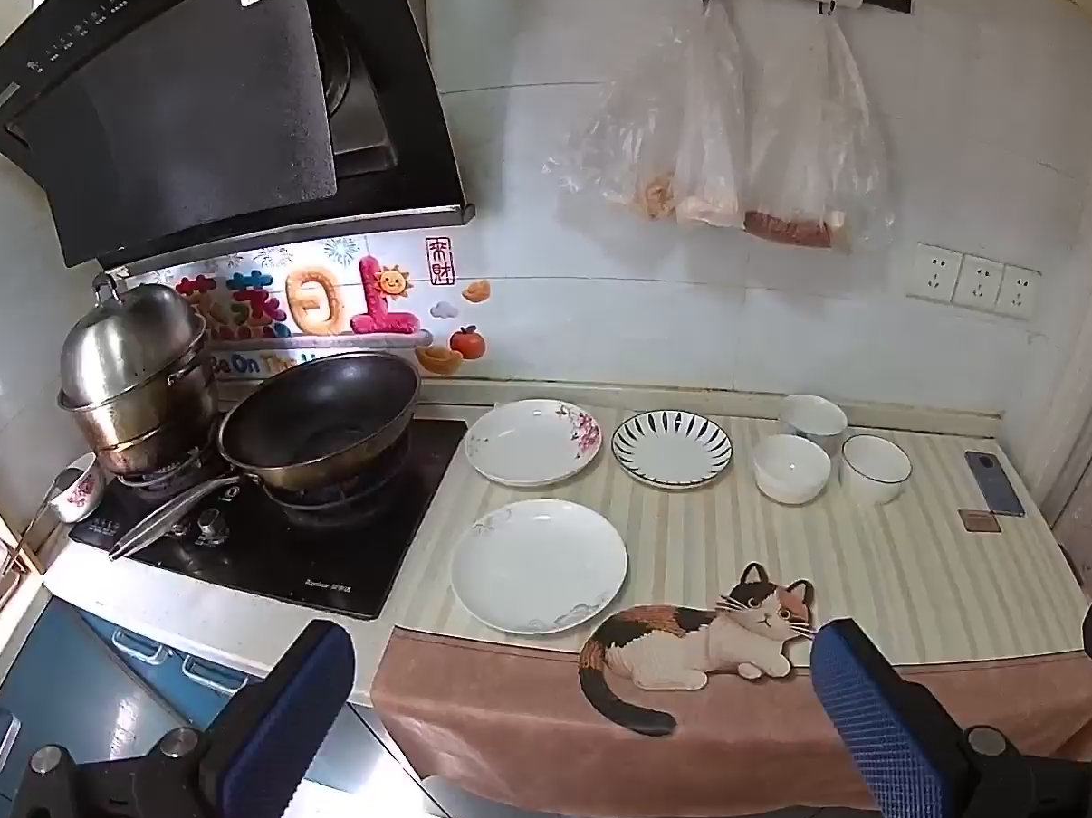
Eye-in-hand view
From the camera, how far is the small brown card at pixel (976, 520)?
approximately 717 millimetres
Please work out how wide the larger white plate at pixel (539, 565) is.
approximately 216 millimetres
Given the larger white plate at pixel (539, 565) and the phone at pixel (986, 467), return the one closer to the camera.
the larger white plate
